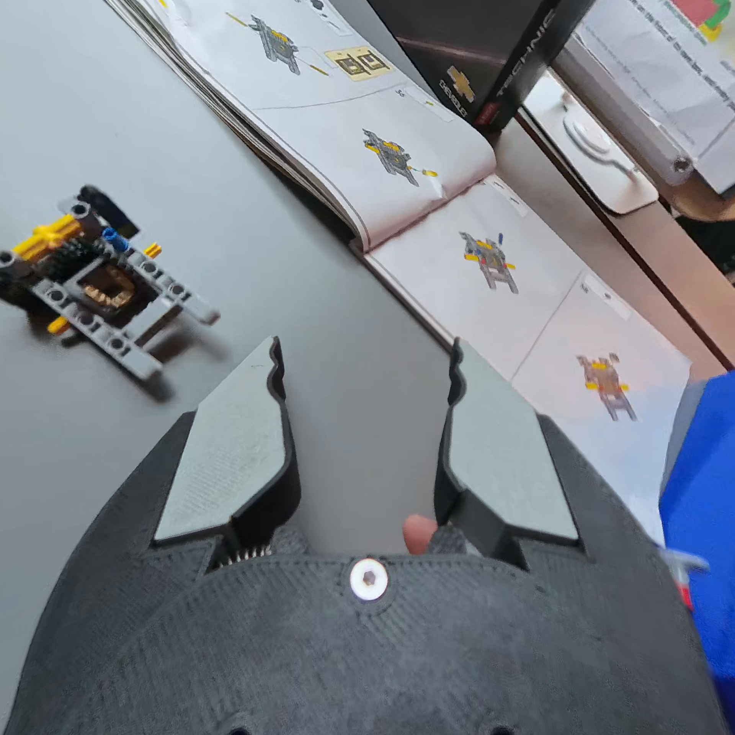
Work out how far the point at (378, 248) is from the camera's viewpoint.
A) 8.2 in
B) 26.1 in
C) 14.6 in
A
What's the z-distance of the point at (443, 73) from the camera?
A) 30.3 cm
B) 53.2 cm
A
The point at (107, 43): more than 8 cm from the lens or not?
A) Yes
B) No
A
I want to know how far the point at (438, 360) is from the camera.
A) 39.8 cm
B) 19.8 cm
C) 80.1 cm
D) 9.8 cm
B
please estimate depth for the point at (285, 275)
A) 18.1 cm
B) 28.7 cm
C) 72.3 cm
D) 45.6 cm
A
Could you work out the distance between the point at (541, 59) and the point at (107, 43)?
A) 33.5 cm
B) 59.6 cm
A
